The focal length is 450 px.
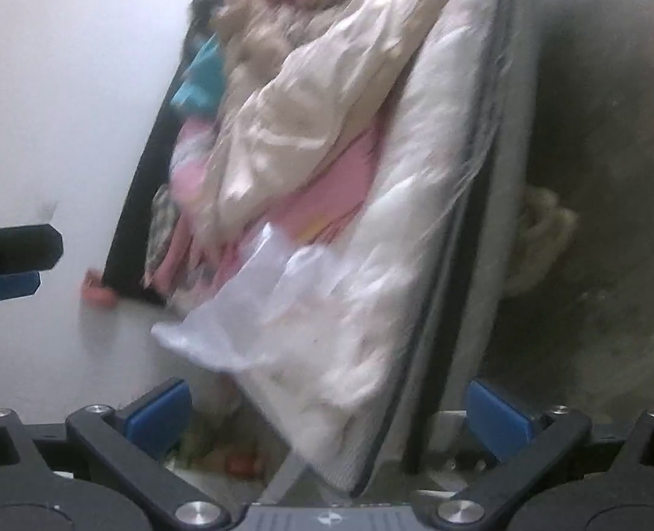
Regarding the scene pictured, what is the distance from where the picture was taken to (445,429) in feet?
2.175

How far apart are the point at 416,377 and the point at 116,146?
2.098 m

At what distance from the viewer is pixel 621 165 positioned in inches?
32.00

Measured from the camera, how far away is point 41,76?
6.153ft

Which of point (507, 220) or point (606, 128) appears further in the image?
point (606, 128)

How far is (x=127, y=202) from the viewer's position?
2185 millimetres

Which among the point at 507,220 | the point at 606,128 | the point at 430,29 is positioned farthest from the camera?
the point at 606,128

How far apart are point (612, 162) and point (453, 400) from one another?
25.17 inches

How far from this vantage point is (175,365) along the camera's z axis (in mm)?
2344

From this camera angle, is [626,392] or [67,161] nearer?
[626,392]

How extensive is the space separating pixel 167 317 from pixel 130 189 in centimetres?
71.4

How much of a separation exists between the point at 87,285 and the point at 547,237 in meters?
2.106

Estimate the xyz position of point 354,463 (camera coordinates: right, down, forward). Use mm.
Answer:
(36, 266, 566)

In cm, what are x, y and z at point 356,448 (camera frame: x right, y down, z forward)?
(3.8, 24.3, 56.4)

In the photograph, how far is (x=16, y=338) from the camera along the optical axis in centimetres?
192.6

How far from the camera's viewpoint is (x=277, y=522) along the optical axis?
0.055 metres

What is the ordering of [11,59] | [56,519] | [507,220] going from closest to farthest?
1. [56,519]
2. [507,220]
3. [11,59]

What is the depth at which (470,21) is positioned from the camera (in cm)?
59.0

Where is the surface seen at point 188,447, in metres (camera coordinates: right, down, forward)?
(-0.686, 0.893, 2.024)

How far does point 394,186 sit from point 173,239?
63.82 inches

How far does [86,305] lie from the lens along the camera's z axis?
2.114 metres

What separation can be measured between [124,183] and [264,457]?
1543mm

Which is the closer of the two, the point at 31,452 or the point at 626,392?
the point at 31,452
